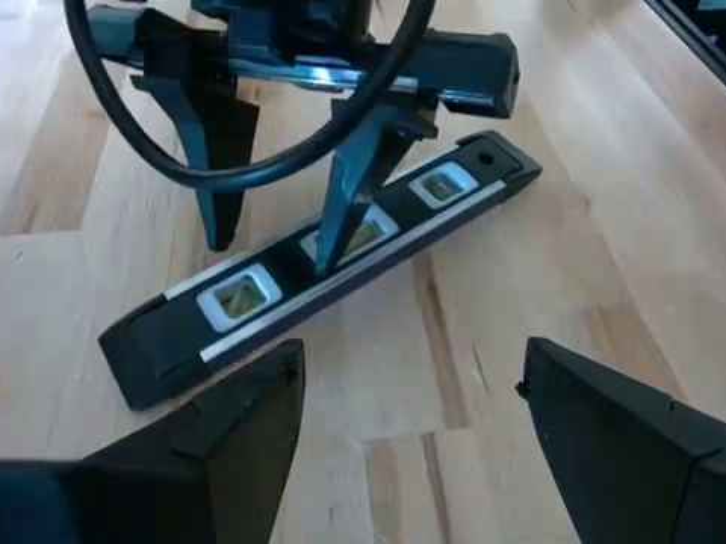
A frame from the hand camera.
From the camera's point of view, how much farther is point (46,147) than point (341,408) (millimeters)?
98 millimetres
